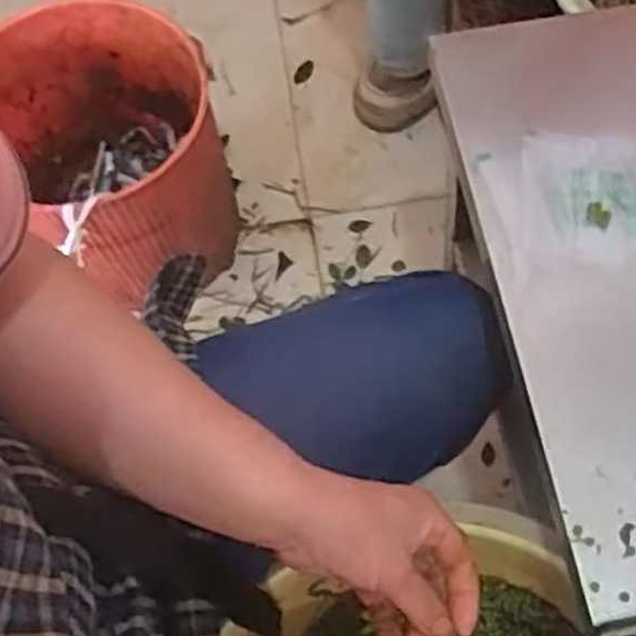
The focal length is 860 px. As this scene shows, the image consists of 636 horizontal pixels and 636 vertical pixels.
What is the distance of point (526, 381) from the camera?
53.3 centimetres

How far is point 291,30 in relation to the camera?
1.29 meters

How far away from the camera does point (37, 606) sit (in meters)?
0.29

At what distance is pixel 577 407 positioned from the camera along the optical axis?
0.52 m

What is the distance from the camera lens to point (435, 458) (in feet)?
2.16

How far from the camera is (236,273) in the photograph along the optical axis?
111.7 cm

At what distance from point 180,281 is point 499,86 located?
27.7 cm

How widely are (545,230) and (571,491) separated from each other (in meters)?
0.18

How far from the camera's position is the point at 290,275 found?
1115 millimetres

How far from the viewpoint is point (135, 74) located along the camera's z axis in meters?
1.08

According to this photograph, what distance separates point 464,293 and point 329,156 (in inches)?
24.18

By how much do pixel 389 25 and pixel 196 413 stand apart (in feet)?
2.17

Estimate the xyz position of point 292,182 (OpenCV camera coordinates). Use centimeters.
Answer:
(-2.9, -18.1, 118.1)

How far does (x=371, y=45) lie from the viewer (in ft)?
4.15

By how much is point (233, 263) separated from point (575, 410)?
0.67m

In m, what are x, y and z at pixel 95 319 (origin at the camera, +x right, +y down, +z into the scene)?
(-0.104, 0.002, 0.430)

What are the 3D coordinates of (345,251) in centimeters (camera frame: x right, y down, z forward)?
(4.1, -8.5, 112.6)
